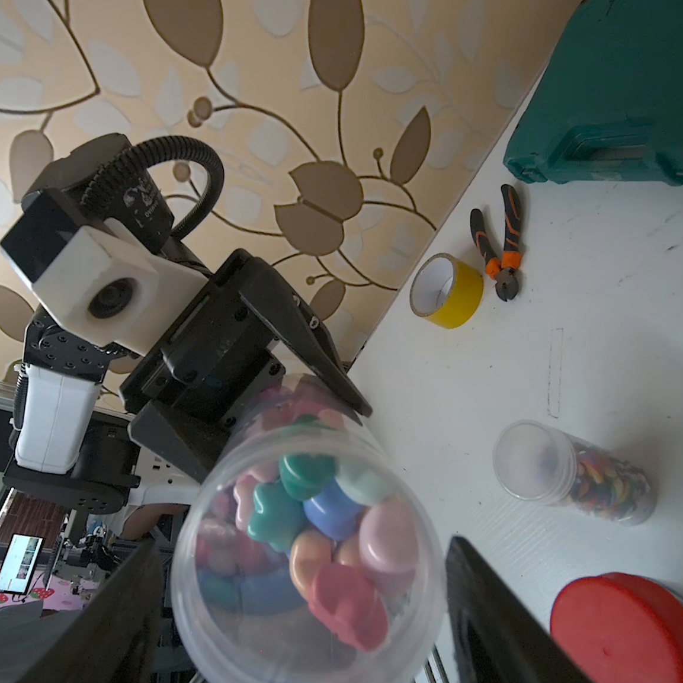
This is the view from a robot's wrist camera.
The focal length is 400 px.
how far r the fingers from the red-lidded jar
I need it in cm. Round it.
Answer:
22 centimeters
